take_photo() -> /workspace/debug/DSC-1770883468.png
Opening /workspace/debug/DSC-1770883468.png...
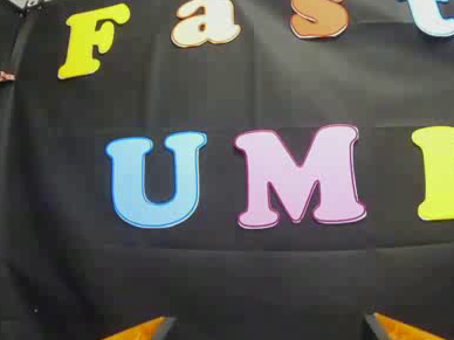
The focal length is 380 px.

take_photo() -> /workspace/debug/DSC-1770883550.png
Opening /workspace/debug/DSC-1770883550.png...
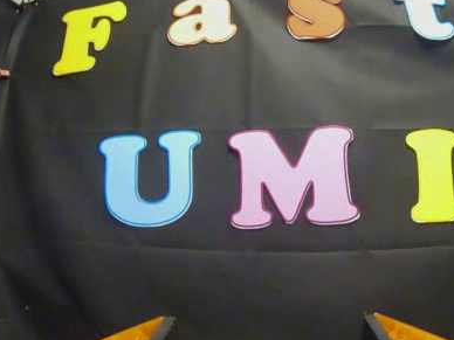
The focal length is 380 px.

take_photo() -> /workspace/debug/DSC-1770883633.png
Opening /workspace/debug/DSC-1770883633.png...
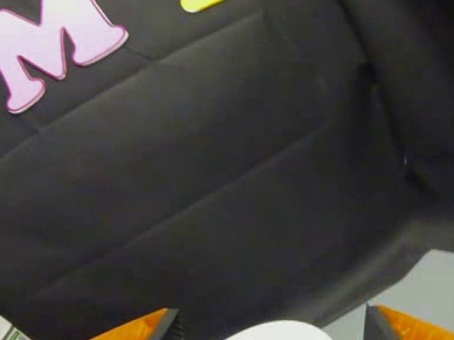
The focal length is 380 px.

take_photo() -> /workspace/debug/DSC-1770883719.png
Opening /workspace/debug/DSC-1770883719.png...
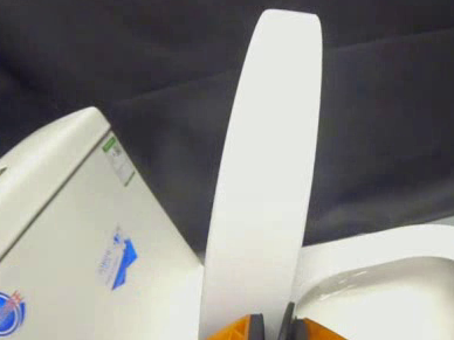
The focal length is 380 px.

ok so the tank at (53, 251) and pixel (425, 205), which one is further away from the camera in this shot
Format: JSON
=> {"result": "pixel (425, 205)"}
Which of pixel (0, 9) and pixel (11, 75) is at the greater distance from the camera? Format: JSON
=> {"result": "pixel (11, 75)"}
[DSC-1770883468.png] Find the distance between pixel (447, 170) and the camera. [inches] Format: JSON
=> {"result_in": 37.6}
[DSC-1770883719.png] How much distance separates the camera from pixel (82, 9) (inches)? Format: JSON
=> {"result_in": 29.3}
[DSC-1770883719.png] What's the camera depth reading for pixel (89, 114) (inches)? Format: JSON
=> {"result_in": 19.3}
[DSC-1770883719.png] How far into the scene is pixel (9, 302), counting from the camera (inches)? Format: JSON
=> {"result_in": 11.3}
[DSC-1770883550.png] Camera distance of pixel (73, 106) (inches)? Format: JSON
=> {"result_in": 46.8}
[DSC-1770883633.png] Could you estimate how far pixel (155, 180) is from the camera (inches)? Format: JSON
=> {"result_in": 37.5}
